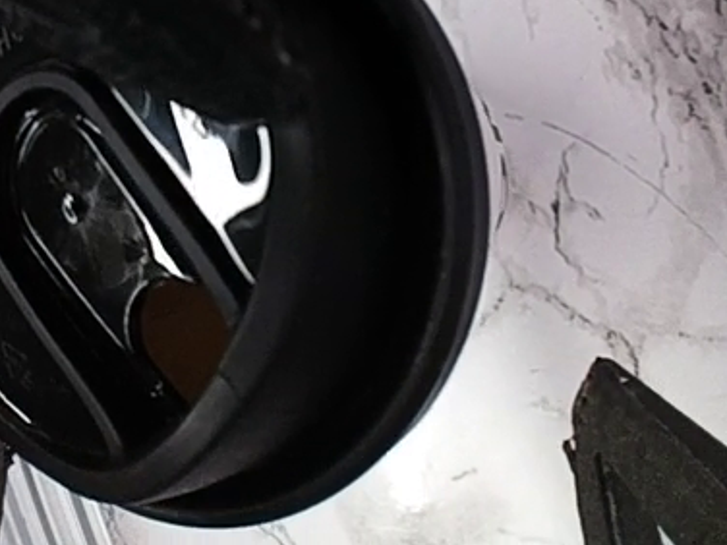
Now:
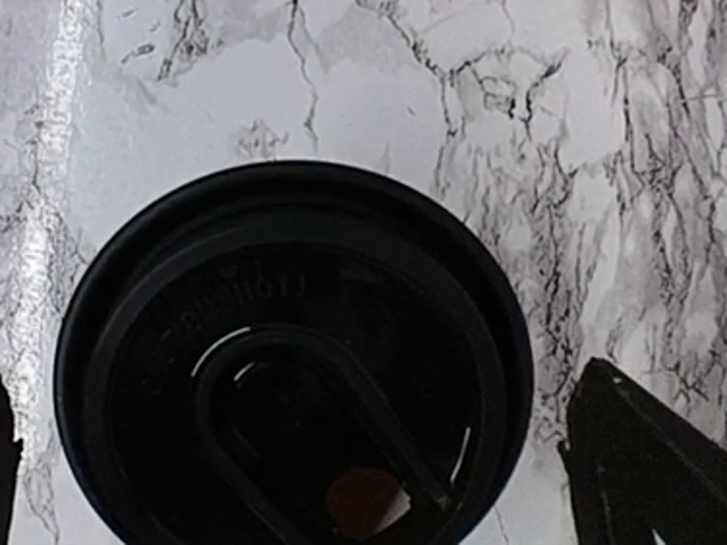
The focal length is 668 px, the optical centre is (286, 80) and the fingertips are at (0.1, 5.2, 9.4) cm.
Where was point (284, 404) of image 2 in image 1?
[60, 180]
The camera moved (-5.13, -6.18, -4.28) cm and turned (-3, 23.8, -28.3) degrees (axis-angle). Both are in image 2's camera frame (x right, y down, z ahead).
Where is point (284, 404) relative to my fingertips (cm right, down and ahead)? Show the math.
In image 1: (60, 180)
Lens distortion: significant, but it mostly cancels in the depth
Corrected for the turn = (60, 180) rotated by (3, -23.8, 28.3) degrees = (-332, -65)
Shift in x = -332 - 284 = -616 px
Pixels from centre = -332 - 286 = -618 px
Depth = (focal length × move right - pixels from centre × move ahead) / shift = (668 × (-5.13) - (-618) × (-4.28)) / (-616) = (-3426.84 - 2645.04) / (-616) = -6071.88 / (-616) = 9.9 cm
Right of the camera ≈ 0.0 cm
Down from the camera ≈ 5.2 cm
From the fingertips = (right, down, depth) - fingertips = (0.0, 5.2, 9.9) - (0.1, 5.2, 9.4) = (-0.1, 0.0, 0.5) cm
Is that point where the fingertips would close? yes
